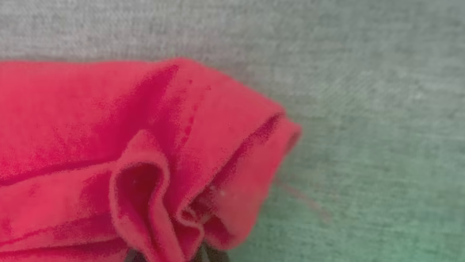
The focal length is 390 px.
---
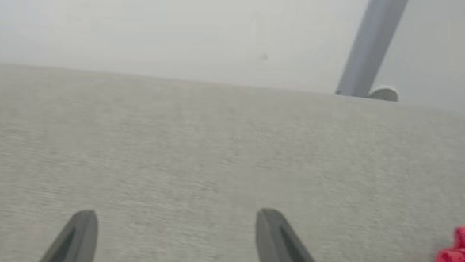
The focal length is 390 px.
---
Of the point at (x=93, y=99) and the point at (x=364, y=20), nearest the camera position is the point at (x=93, y=99).
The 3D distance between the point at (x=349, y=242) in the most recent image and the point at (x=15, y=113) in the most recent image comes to 0.233 metres.
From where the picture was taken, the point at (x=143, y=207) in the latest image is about 0.210 metres away.
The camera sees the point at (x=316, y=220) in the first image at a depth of 0.088 metres.
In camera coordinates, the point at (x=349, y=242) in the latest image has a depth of 0.218 metres.
